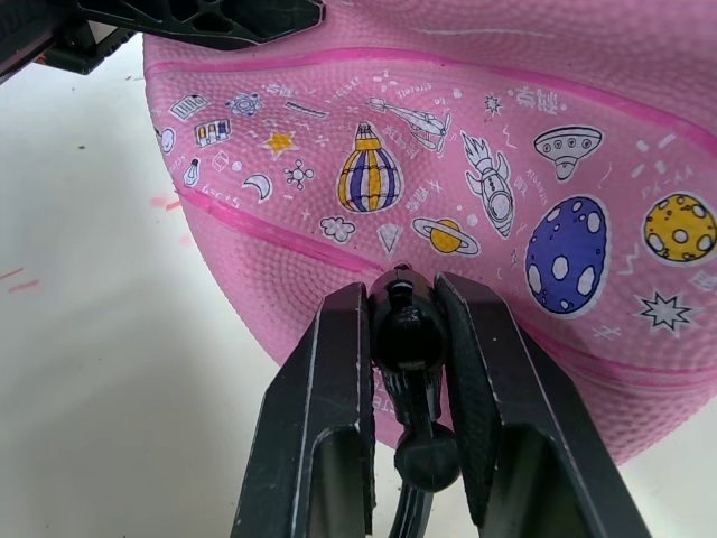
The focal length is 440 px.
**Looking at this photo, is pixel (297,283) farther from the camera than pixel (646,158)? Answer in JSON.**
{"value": true}

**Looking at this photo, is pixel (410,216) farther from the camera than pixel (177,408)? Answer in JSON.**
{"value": false}

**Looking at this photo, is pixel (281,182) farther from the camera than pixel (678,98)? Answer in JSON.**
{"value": true}

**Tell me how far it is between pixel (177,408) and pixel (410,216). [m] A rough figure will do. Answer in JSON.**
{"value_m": 0.14}

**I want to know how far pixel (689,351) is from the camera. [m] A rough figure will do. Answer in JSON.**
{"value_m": 0.07}

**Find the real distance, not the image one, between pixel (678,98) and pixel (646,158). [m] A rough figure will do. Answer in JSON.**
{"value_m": 0.01}

